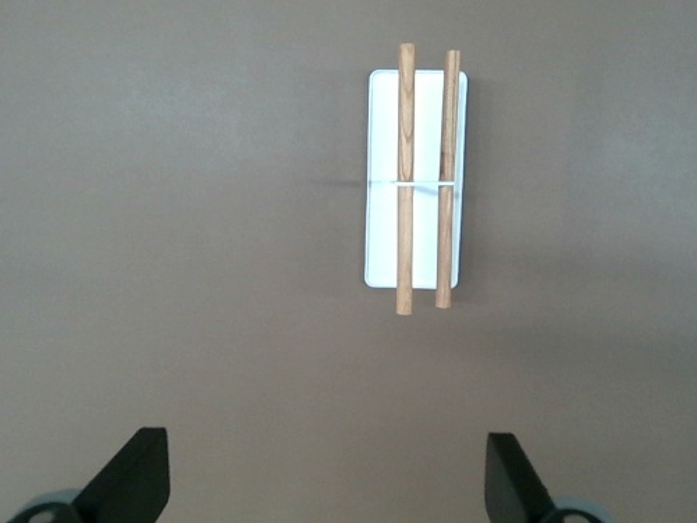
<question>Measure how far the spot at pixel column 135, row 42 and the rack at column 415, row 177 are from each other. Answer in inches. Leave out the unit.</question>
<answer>13.4</answer>
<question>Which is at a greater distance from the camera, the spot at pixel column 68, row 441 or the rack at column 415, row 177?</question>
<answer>spot at pixel column 68, row 441</answer>
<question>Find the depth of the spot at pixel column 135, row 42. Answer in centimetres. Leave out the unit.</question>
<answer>59.0</answer>
